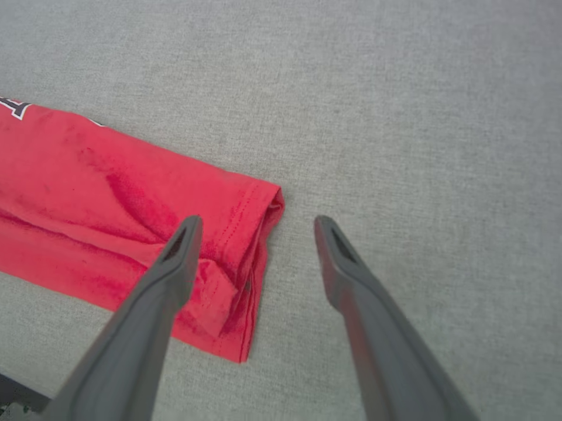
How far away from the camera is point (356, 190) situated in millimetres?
185

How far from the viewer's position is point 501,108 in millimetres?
192

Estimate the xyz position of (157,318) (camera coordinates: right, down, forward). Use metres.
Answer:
(-0.030, 0.026, 0.067)

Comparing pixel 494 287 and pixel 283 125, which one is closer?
pixel 494 287

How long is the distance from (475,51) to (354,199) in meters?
0.140

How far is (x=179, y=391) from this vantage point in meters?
0.174

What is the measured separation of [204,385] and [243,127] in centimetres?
17.3

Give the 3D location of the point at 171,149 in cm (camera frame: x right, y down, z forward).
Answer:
(-8.1, -4.5, 20.5)

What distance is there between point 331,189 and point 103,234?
0.510 feet

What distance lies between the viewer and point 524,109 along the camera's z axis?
190 millimetres

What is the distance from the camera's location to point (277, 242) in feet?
0.598

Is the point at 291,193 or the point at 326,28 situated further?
the point at 326,28

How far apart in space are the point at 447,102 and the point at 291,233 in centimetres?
13.5

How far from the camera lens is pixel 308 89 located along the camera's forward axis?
207 millimetres

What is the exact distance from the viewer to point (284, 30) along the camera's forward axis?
0.742ft

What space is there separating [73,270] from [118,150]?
0.304ft

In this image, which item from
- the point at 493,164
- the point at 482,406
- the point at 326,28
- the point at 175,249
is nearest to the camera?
the point at 175,249

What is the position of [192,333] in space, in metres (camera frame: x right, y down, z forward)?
(-0.054, 0.076, 0.172)

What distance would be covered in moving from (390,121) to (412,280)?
102mm

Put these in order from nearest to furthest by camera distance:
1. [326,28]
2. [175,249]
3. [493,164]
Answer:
[175,249], [493,164], [326,28]

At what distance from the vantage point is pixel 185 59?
0.228 meters

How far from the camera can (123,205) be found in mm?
185

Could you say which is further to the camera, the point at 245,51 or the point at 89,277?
the point at 245,51
